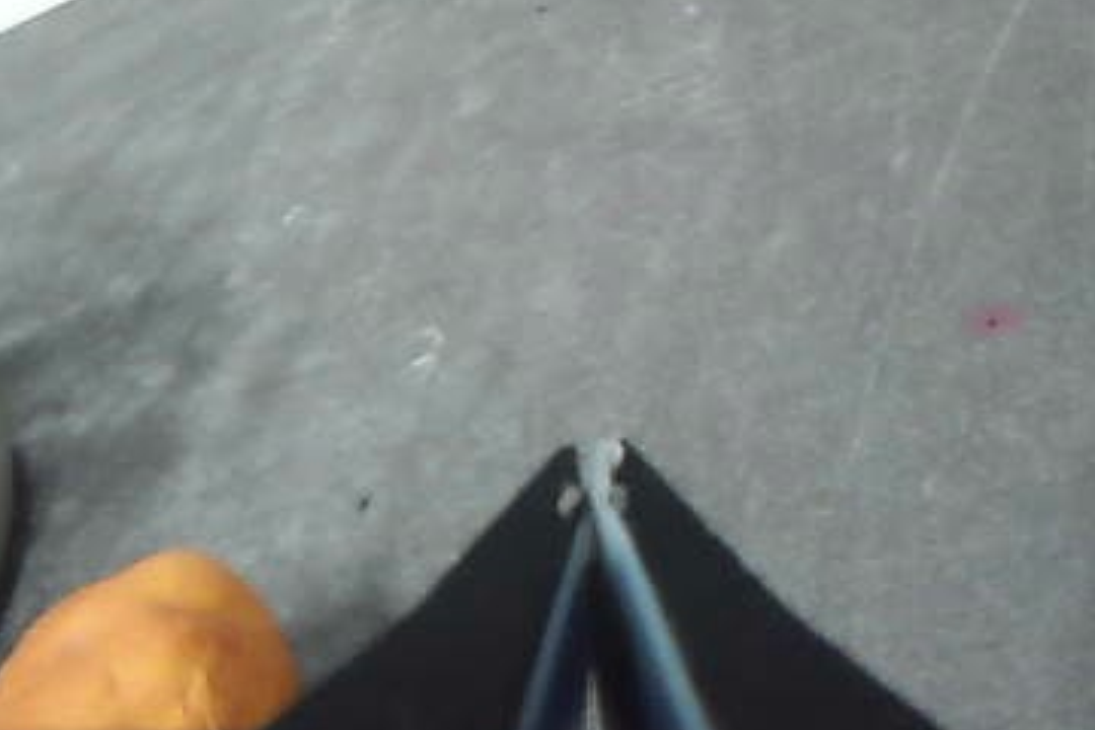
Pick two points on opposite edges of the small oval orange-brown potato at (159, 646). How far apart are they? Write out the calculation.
True span: about 4.7 cm
Opposite edges: (10, 652), (287, 641)
Span in the image = sqrt((287 - 10)^2 + (652 - 641)^2) = 277 px
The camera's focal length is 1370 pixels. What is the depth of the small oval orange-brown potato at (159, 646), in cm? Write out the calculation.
Distance from the camera = focal length * true span / span in the image = 1370 * 4.7 / 277 = 23.2 cm
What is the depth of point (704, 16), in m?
0.455
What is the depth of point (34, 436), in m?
0.445
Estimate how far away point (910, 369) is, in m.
0.291
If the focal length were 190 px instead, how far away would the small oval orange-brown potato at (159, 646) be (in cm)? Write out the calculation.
Distance from the camera = focal length * true span / span in the image = 190 * 4.7 / 277 = 3.2 cm
